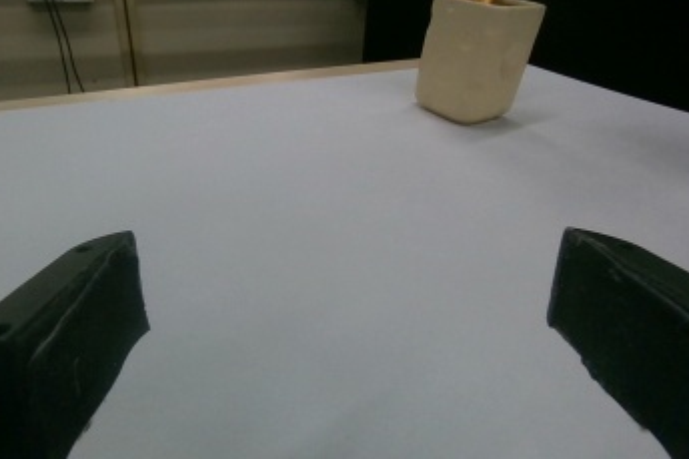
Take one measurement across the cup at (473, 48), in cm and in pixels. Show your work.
True size ≈ 10.0 cm
Edge pixels: (427, 33), (526, 66)
Size in the image = √((526 − 427)² + (66 − 33)²) = 104 px
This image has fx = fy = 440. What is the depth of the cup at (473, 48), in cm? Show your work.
Distance = focal length × true size ÷ size in the image = 440 × 10.0 ÷ 104 = 42.3 cm
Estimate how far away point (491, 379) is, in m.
0.188
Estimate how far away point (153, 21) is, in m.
1.396
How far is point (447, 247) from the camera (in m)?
0.263
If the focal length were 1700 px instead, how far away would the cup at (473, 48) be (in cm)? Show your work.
Distance = focal length × true size ÷ size in the image = 1700 × 10.0 ÷ 104 = 163.5 cm
